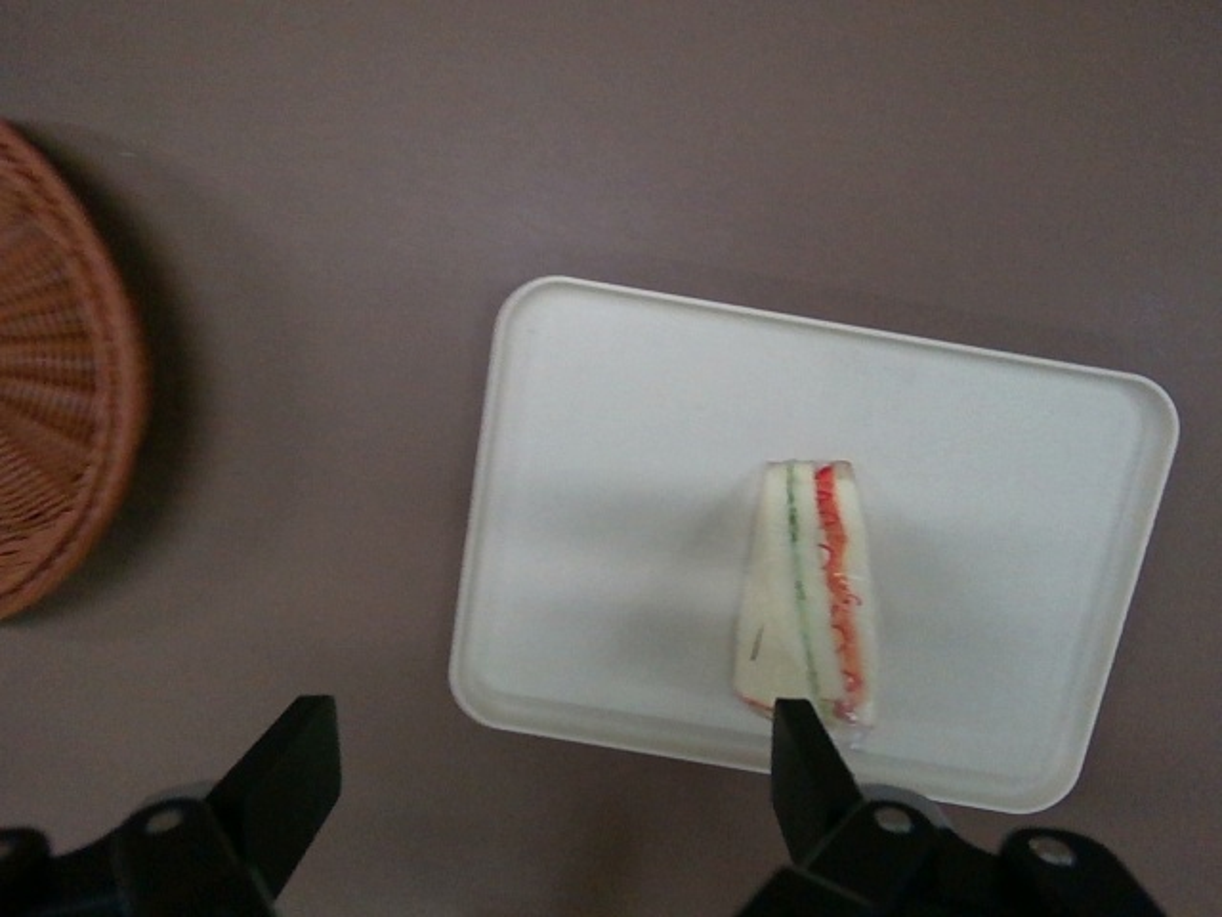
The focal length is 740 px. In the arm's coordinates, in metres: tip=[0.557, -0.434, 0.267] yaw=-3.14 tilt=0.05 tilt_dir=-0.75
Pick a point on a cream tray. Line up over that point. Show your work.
Cream tray: at (611, 480)
Where the gripper would land: (608, 499)
Offset right in the picture: about 0.001 m
Offset up in the picture: about 0.011 m
Picture right, in the arm's axes = (cos(yaw), sin(yaw)) = (cos(-3.14), sin(-3.14)) = (-1.000, -0.002)
Picture up, in the arm's axes = (-sin(yaw), cos(yaw)) = (0.002, -1.000)
Move = offset right * picture right + offset up * picture up = 0.001 * (-1.000, -0.002) + 0.011 * (0.002, -1.000) = (-0.001, -0.011) m
Target = tip + move = (0.557, -0.434) + (-0.001, -0.011) = (0.556, -0.445) m
Distance to move = sqrt((-0.001)^2 + (-0.011)^2) = 0.011 m
Lined up already (within 0.02 m)? 0.011 < 0.02, so yes
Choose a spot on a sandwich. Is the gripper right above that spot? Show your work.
Sandwich: at (816, 606)
Where the gripper would land: (608, 499)
Offset right in the picture: about 0.118 m
Offset up in the picture: about -0.061 m
Picture right, in the arm's axes = (cos(yaw), sin(yaw)) = (cos(-3.14), sin(-3.14)) = (-1.000, -0.002)
Picture up, in the arm's axes = (-sin(yaw), cos(yaw)) = (0.002, -1.000)
Move = offset right * picture right + offset up * picture up = 0.118 * (-1.000, -0.002) + (-0.061) * (0.002, -1.000) = (-0.118, 0.061) m
Target = tip + move = (0.557, -0.434) + (-0.118, 0.061) = (0.439, -0.373) m
Distance to move = sqrt((-0.118)^2 + 0.061^2) = 0.133 m
Lined up (within 0.02 m)? 0.133 >= 0.02, so no
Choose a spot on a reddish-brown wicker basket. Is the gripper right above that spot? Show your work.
Reddish-brown wicker basket: at (60, 383)
Where the gripper would land: (608, 499)
Offset right in the picture: about -0.306 m
Offset up in the picture: about 0.068 m
Picture right, in the arm's axes = (cos(yaw), sin(yaw)) = (cos(-3.14), sin(-3.14)) = (-1.000, -0.002)
Picture up, in the arm's axes = (-sin(yaw), cos(yaw)) = (0.002, -1.000)
Move = offset right * picture right + offset up * picture up = -0.306 * (-1.000, -0.002) + 0.068 * (0.002, -1.000) = (0.306, -0.067) m
Target = tip + move = (0.557, -0.434) + (0.306, -0.067) = (0.863, -0.501) m
Distance to move = sqrt(0.306^2 + (-0.067)^2) = 0.313 m
Lined up (within 0.02 m)? 0.313 >= 0.02, so no
